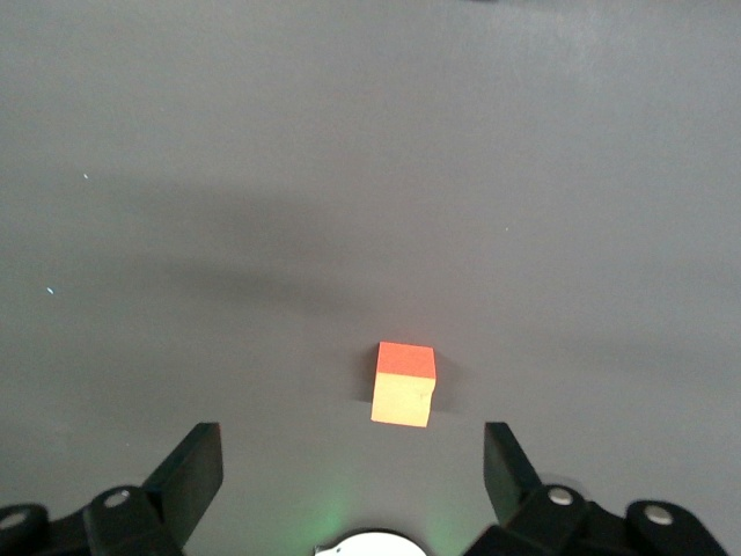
Checking: how far is the orange block from my camera right now (centimetres)? Answer in JSON. -> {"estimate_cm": 46.1}
What's the grasp width for the orange block (centimetres)? Answer in JSON. -> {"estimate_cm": 6.0}
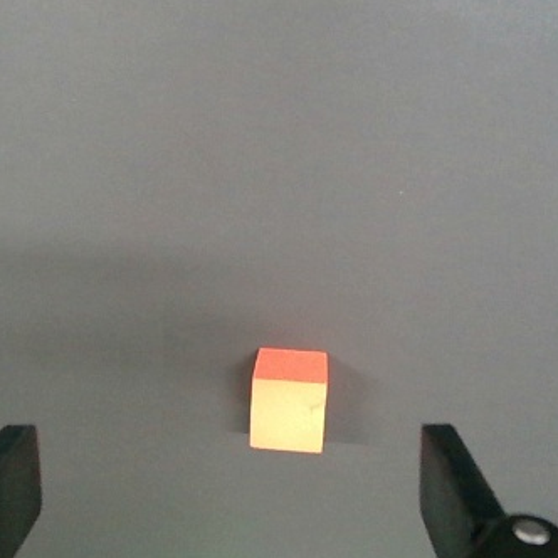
Checking: how far is the orange block from my camera right now (centimetres)? Answer in JSON. -> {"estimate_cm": 53.2}
